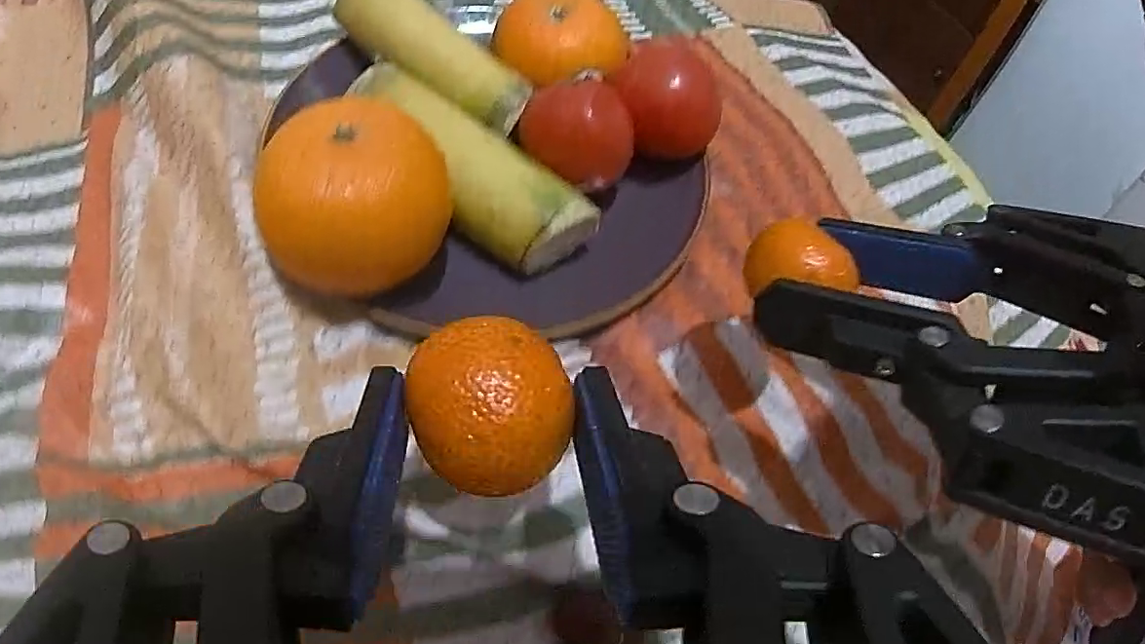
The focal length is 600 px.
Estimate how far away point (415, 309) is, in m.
0.203
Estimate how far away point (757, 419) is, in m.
0.188
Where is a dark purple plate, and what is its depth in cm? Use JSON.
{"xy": [651, 213], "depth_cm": 24.3}
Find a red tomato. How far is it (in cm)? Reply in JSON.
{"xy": [667, 90], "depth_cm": 23.1}
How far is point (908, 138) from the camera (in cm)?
32.1
